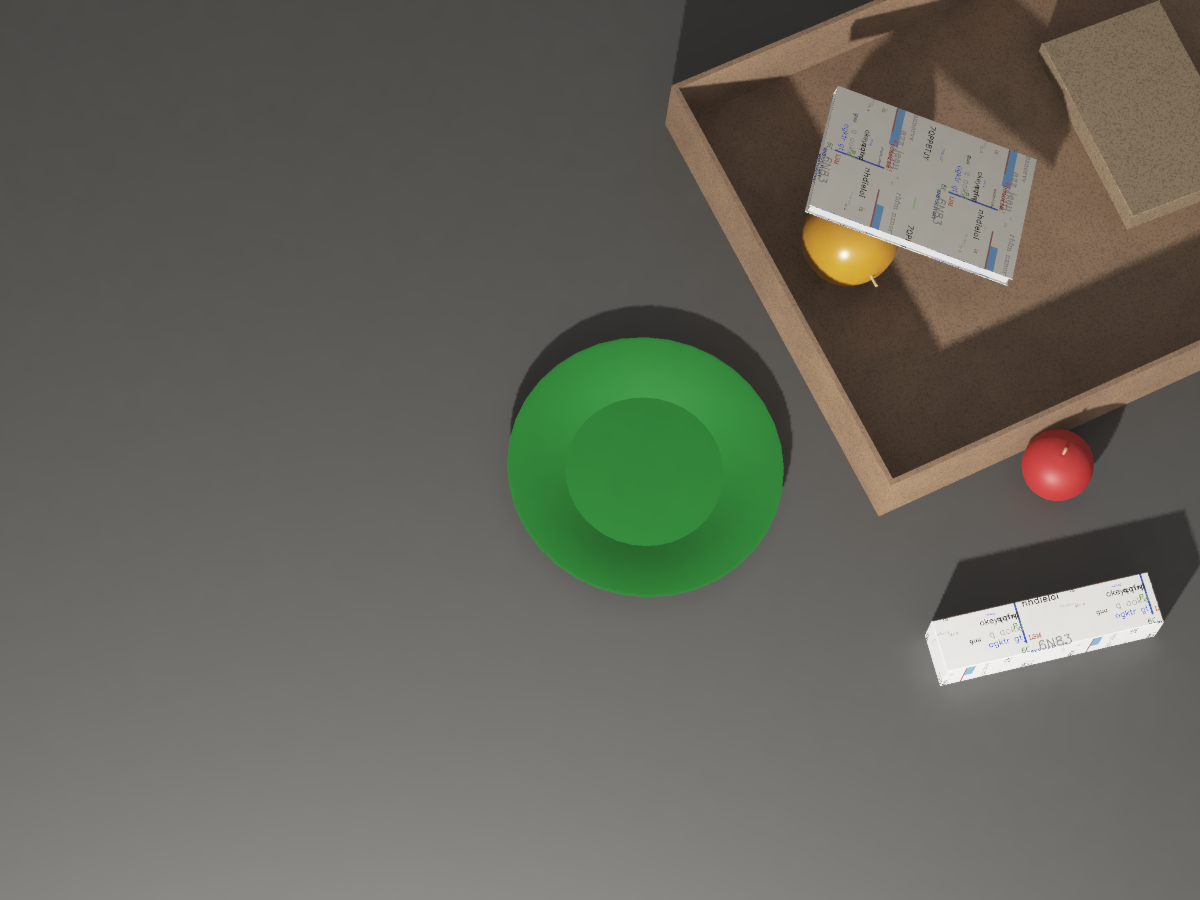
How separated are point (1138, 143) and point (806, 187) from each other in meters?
0.290

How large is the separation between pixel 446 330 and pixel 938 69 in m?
0.500

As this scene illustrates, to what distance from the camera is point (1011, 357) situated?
305.0 centimetres

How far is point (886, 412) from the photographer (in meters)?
3.025

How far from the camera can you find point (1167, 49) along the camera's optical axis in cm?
313.3

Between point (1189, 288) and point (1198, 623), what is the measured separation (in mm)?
303

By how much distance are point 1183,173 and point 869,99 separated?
0.287 metres

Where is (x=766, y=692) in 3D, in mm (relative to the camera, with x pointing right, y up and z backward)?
(137, -199, -2934)

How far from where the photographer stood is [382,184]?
3.076m

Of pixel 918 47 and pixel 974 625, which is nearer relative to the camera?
pixel 974 625

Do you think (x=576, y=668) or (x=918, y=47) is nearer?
(x=576, y=668)

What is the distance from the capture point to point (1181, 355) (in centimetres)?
298.6

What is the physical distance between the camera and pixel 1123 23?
10.299ft

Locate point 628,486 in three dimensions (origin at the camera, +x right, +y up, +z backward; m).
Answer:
(0.024, -0.030, -2.987)

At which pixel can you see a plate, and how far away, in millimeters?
(645, 467), 2994 millimeters

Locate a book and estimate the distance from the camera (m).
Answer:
(921, 185), 3.014 m

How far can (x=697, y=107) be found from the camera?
122.05 inches

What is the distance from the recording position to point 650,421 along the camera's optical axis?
300.9 cm
